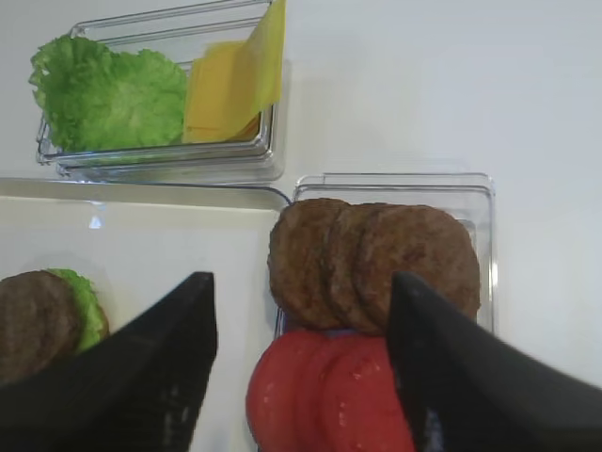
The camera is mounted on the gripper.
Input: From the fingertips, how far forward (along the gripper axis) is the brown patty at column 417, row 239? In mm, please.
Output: 171 mm.
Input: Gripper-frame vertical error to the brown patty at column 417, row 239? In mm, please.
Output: 61 mm down.
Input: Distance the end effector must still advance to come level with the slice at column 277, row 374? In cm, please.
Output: 11.8 cm.
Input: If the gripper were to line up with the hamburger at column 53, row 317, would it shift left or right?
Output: Left.
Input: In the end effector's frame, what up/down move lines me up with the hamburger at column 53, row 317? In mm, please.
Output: 132 mm down.
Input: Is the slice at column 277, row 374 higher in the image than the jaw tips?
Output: No.
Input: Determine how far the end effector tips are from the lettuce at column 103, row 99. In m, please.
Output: 0.364 m.
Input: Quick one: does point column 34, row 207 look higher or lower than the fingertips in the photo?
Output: Higher.
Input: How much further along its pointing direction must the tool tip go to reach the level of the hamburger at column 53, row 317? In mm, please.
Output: 189 mm.
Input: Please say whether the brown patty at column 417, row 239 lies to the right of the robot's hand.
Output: Yes.
